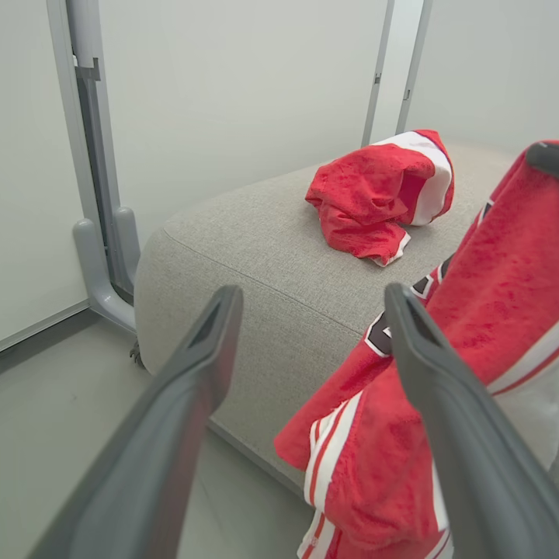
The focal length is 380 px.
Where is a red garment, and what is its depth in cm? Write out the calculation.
Location: (382, 189)
Edge pixels: (323, 231), (451, 167)
Size in the image = sqrt((451 - 323)^2 + (231 - 167)^2) = 143 px
Actual size ≈ 15.3 cm
Depth = focal length * actual size / size in the image = 380 * 15.3 / 143 = 40.7 cm
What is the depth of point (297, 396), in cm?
37.1
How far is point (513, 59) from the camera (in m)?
1.105
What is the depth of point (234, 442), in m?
0.518
